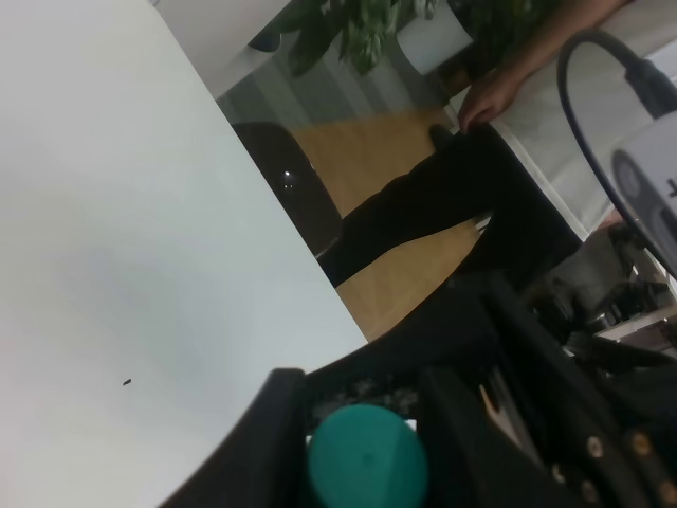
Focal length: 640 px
Measured from the camera, the teal cap at [368, 459] is 10.1 cm away.
The actual distance between the spot at pixel [8, 262] and the teal cap at [368, 459] is close to 40.0 cm.
The spot at pixel [407, 94] appears at a camera distance of 347.9 cm.
The straight-line distance between the spot at pixel [292, 429] and the spot at pixel [20, 246] is 40.3 cm.
In this photo, of the spot at pixel [444, 111] and the spot at pixel [8, 262], the one closer to the camera is the spot at pixel [8, 262].
